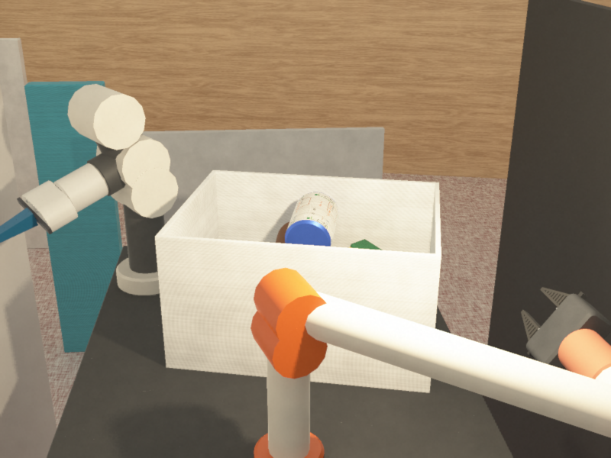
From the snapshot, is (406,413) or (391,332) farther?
(406,413)

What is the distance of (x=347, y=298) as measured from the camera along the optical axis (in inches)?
39.93

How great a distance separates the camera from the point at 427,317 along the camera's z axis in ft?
3.30

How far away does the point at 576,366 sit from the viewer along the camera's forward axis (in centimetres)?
81.1

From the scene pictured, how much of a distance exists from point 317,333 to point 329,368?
0.29 metres

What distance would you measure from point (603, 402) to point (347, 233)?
25.48 inches

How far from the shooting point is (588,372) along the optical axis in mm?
788

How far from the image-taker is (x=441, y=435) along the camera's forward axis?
0.97m

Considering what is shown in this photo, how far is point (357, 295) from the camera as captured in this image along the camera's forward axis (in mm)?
1010

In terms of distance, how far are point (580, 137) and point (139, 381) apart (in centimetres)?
80.9

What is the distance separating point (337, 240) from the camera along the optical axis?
130.5 cm

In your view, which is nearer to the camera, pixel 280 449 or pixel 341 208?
pixel 280 449

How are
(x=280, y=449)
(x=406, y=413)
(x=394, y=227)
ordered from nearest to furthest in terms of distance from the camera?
(x=280, y=449) < (x=406, y=413) < (x=394, y=227)

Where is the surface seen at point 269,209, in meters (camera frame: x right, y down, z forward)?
(-0.065, -0.035, 1.302)

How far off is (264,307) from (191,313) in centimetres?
29.3

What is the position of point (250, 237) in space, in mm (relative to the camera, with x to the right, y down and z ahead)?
(-100, 16, 1331)

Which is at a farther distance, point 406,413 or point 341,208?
point 341,208

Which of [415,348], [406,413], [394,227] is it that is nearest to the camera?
[415,348]

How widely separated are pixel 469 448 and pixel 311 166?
1.01 metres

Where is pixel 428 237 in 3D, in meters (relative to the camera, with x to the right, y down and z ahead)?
(0.217, 0.015, 1.275)

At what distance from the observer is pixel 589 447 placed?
1.20 m

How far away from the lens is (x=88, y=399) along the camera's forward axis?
1.04 meters

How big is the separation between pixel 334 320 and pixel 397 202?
51.9 cm
